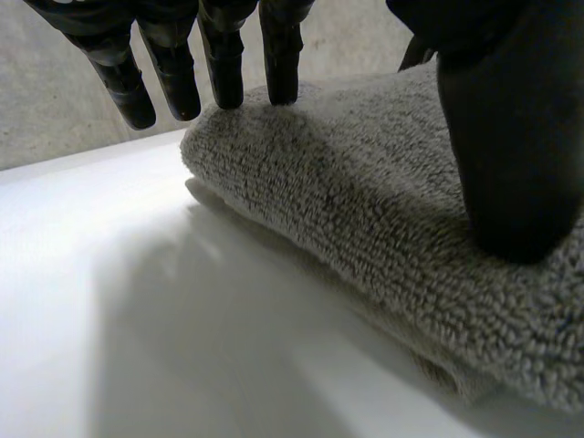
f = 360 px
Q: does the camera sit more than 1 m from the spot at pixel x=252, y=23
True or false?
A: false
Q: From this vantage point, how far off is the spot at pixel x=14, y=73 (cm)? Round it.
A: Close to 50 cm.
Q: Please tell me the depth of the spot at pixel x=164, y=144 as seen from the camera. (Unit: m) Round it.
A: Maybe 0.55 m.
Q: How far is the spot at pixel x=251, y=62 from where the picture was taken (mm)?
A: It's about 678 mm away.
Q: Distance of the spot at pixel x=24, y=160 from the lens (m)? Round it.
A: Roughly 0.54 m.
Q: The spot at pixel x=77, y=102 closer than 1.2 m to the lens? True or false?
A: true
